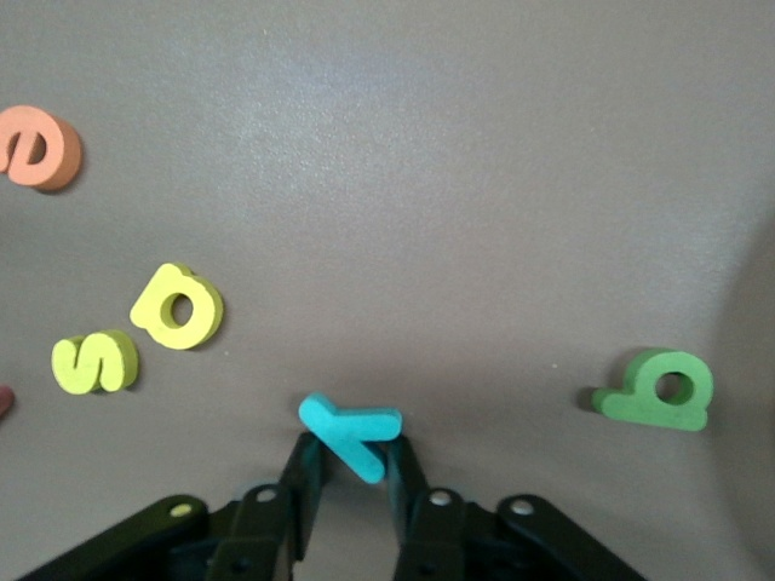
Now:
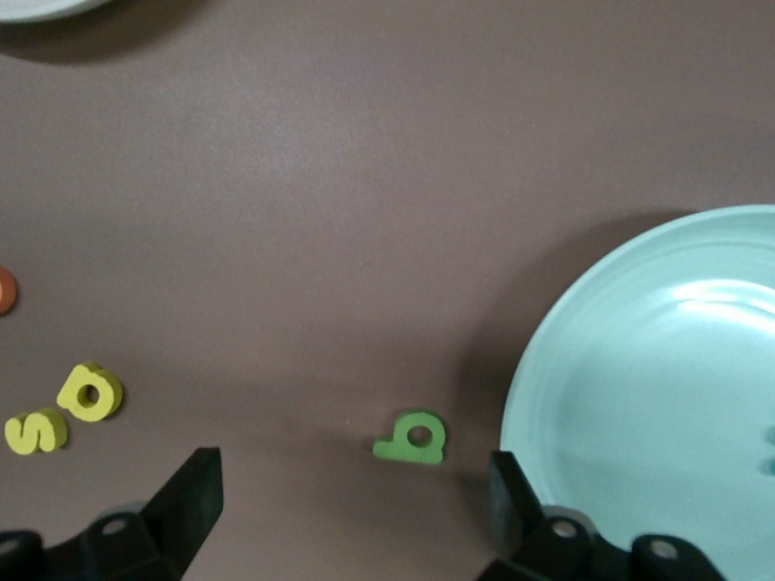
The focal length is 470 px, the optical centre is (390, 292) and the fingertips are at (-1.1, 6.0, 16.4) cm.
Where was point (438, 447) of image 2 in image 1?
[702, 405]
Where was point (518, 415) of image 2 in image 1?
out of view
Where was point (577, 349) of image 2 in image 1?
out of view
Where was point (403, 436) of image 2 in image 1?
[649, 387]
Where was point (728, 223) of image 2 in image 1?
out of view
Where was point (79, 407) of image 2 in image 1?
[162, 326]
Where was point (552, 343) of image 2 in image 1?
out of view
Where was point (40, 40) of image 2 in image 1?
out of view
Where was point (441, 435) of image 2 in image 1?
[707, 386]
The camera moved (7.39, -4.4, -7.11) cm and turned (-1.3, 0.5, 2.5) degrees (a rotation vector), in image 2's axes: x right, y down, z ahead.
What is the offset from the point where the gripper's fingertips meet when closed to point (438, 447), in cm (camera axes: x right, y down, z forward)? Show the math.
Match in image 1: (702, 405)
Lens distortion: small
Without the rotation = (702, 405) rotated by (1.3, -0.5, -2.5) degrees = (699, 380)
Parallax in x = 699 - 438 = 261 px
Pixels from centre = 699 - 390 = 309 px
Depth = (focal length * move right - pixels from centre * move ahead) / parallax = (470 * 7.39 - 309 * (-7.11)) / 261 = (3473.3 - (-2196.99)) / 261 = 5670.29 / 261 = 21.7 cm
Right of the camera = (x - centre x) * depth / focal length = (438 - 390) * 21.7 / 470 = 2.2 cm
Down from the camera = (y - centre y) * depth / focal length = (447 - 292) * 21.7 / 470 = 7.2 cm
From the fingertips = (right, down, depth) - fingertips = (2.2, 7.2, 21.7) - (-1.1, 6.0, 16.4) = (3.3, 1.2, 5.3) cm
Between the fingers? no
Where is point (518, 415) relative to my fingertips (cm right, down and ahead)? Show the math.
Match in image 1: out of view, so can't triangulate
Depth ~ 19.9 cm
Right of the camera = (x - centre x) * depth / focal length = (518 - 390) * 19.9 / 470 = 5.4 cm
Down from the camera = (y - centre y) * depth / focal length = (415 - 292) * 19.9 / 470 = 5.2 cm
From the fingertips = (right, down, depth) - fingertips = (5.4, 5.2, 19.9) - (-1.1, 6.0, 16.4) = (6.5, -0.8, 3.5) cm
Between the fingers? no
